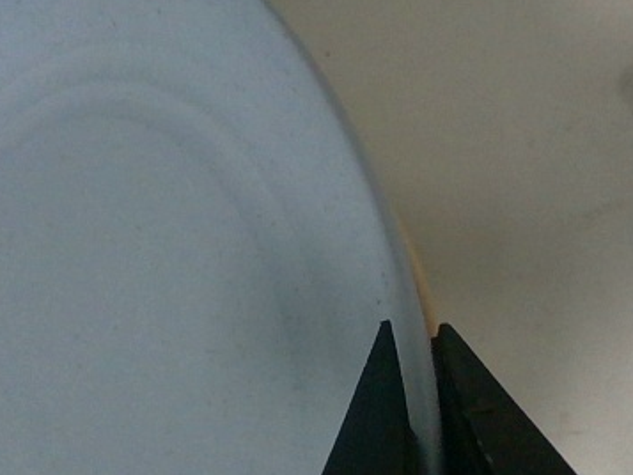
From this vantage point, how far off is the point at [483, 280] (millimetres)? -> About 188 millimeters
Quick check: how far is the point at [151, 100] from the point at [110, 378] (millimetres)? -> About 60 millimeters
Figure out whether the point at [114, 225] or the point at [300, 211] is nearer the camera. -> The point at [300, 211]
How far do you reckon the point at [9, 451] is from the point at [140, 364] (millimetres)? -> About 48 millimeters
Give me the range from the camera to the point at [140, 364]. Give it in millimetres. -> About 148 millimeters
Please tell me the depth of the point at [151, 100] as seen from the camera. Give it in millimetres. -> About 151 millimeters
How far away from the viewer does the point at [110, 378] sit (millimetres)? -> About 152 millimeters
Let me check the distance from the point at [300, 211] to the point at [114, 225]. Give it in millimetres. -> About 52 millimeters
